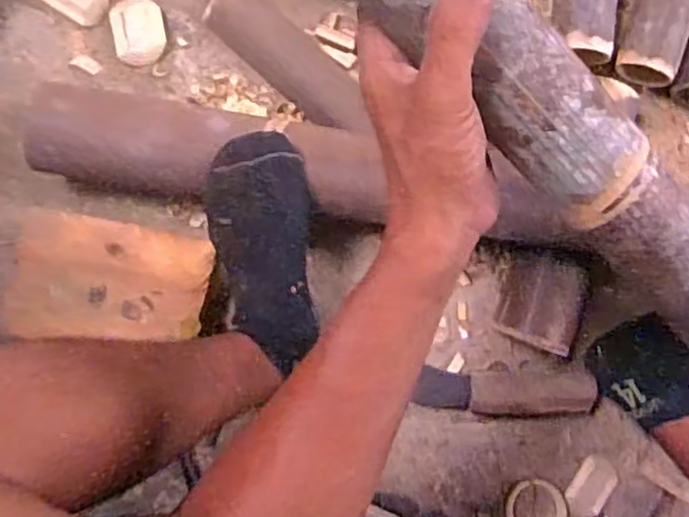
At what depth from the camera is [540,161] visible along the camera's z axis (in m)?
0.356

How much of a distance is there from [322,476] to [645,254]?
0.704 ft

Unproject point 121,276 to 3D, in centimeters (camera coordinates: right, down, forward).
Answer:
(-19.3, 1.5, 65.2)

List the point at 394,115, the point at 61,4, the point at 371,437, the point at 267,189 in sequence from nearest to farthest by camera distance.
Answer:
1. the point at 394,115
2. the point at 371,437
3. the point at 267,189
4. the point at 61,4

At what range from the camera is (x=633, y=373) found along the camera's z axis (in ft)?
2.154

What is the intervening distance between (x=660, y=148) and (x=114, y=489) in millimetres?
636

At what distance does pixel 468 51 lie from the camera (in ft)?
0.991

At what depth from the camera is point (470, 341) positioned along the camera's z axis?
28.27 inches

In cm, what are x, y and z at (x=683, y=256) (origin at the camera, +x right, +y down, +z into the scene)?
(19.6, -0.1, 37.9)

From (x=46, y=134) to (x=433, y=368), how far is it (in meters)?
0.414

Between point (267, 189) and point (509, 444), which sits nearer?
point (267, 189)

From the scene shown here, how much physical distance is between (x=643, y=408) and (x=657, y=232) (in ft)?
1.131

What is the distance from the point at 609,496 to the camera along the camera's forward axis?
0.725 metres

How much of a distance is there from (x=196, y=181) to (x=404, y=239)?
36.3 centimetres

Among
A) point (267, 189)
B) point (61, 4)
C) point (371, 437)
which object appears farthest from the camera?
point (61, 4)

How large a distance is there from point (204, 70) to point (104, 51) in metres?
0.093

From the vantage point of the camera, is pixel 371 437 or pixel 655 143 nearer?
pixel 371 437

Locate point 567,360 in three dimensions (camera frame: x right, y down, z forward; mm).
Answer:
(231, 105, 697)

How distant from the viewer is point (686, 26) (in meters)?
0.671

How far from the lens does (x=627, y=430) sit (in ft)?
2.396

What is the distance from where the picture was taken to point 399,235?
337 mm

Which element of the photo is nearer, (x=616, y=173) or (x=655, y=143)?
(x=616, y=173)

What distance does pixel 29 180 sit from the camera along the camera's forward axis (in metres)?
0.713
